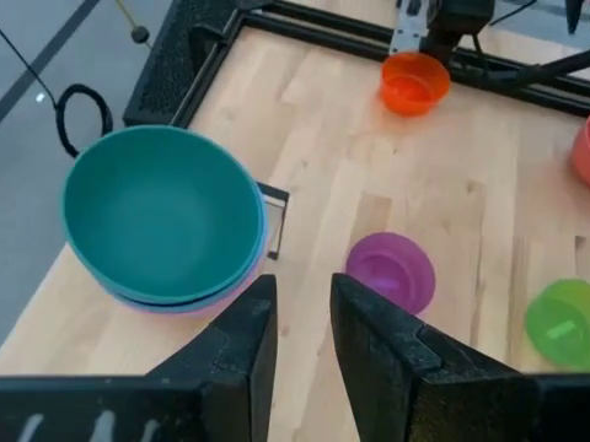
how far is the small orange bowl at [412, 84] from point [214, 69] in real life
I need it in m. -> 0.353
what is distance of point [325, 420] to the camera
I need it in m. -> 0.476
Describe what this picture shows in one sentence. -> A robot gripper's two black fingers are above a light wooden tabletop with a stack of large bowls topped by a teal one, and smaller orange, purple and green bowls or cups around it.
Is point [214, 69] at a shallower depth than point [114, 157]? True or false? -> false
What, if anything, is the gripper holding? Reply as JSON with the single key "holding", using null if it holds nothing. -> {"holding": null}
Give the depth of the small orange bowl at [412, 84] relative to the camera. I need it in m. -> 0.723
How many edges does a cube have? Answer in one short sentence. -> A cube has 12 edges.
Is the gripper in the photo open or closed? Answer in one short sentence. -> The gripper is open.
